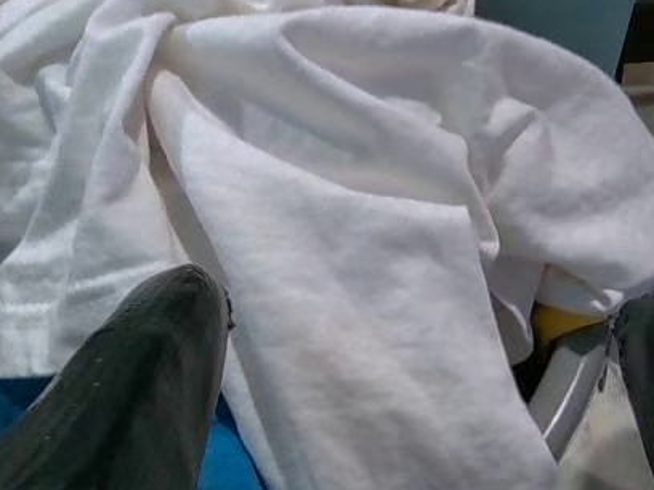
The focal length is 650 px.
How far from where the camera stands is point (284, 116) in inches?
5.68

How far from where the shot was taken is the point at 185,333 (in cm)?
8.5

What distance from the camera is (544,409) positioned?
0.579 feet

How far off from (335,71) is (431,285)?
0.176ft

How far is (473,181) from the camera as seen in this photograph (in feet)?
0.508

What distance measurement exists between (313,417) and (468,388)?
0.035 metres

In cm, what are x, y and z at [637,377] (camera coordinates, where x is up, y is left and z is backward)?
(-2.0, -4.7, -9.4)

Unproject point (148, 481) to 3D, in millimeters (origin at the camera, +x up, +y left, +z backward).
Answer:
(-25, 19, -69)

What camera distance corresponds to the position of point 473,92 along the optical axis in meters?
0.160

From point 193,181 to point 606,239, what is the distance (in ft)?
0.366

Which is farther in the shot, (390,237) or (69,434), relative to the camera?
(390,237)

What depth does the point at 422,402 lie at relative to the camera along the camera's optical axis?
5.22 inches

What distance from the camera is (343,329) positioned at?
0.134m

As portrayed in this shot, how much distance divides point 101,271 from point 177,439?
71mm

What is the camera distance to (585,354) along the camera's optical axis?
0.183 m

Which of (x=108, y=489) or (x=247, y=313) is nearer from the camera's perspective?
(x=108, y=489)

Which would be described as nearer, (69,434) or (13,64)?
(69,434)

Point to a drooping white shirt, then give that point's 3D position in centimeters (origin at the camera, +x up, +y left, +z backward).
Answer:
(388, 332), at (-1.9, -1.3, -13.6)
